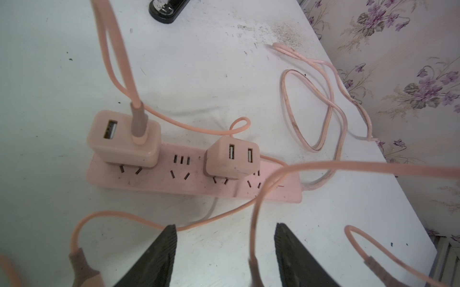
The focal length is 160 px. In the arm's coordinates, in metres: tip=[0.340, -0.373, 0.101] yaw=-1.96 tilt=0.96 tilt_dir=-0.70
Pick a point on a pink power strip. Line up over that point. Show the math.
Pink power strip: at (176, 175)
Going straight down, the gripper lands at: (193, 227)
Offset right in the picture ≈ -0.026 m
Offset up in the picture ≈ 0.042 m
Picture right, in the arm's axes = (cos(yaw), sin(yaw)) = (cos(-1.96), sin(-1.96)) = (-0.379, -0.925)
Picture up, in the arm's axes = (-sin(yaw), cos(yaw)) = (0.925, -0.379)
Move = offset right × picture right + offset up × picture up = -0.026 × (-0.379, -0.925) + 0.042 × (0.925, -0.379) = (0.049, 0.008) m
Target = tip + move = (0.340, -0.373) + (0.049, 0.008) = (0.389, -0.365) m
Distance to move = √(0.049² + 0.008²) = 0.050 m
Lined up already (within 0.02 m)? 0.050 ≥ 0.02, so no
